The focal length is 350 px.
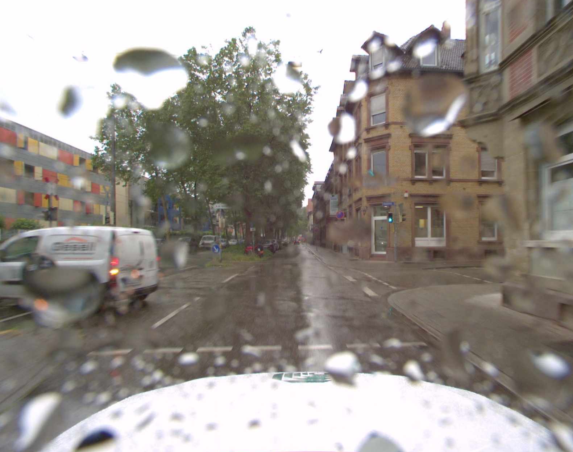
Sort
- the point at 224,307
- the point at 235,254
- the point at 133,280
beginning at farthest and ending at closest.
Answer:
the point at 235,254
the point at 224,307
the point at 133,280

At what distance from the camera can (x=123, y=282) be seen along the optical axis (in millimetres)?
7196

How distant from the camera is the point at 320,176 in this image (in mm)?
31764

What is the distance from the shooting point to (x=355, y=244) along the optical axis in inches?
987

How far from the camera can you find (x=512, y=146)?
655 centimetres

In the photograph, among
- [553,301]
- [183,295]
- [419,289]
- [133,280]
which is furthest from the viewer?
[419,289]

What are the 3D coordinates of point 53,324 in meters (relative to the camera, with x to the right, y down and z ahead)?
(-4.26, 1.78, 6.49)

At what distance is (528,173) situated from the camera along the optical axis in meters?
6.18

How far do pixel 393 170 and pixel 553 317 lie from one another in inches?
642

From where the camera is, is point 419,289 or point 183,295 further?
point 419,289

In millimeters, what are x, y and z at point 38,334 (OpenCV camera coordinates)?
(-3840, 1666, 5502)

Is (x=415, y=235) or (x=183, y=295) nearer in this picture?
(x=183, y=295)

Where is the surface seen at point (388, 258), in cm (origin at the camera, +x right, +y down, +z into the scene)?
(609, 191, 2070)

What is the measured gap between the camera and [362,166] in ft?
74.7

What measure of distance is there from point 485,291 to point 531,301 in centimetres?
303

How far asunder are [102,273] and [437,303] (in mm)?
6952

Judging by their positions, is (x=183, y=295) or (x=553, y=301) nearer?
(x=553, y=301)

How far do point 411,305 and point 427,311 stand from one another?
0.77 metres

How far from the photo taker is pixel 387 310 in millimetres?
7292

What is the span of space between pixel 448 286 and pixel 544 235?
4654 mm

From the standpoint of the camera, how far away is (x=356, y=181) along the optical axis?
25246 mm

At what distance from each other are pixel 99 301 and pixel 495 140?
8.67 m

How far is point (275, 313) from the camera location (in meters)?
6.89
